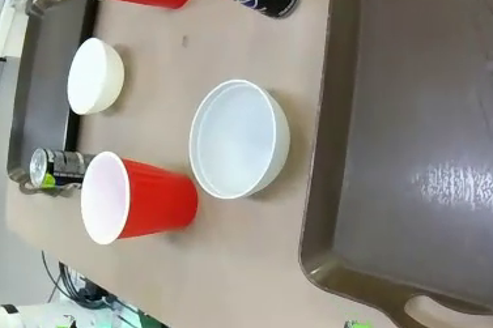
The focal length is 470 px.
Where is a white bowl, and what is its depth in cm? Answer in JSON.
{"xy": [241, 124], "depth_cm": 48.4}
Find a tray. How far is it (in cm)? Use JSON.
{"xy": [464, 182], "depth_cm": 31.8}
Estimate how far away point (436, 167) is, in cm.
33.6
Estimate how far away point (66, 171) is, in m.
0.605
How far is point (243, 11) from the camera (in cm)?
49.5
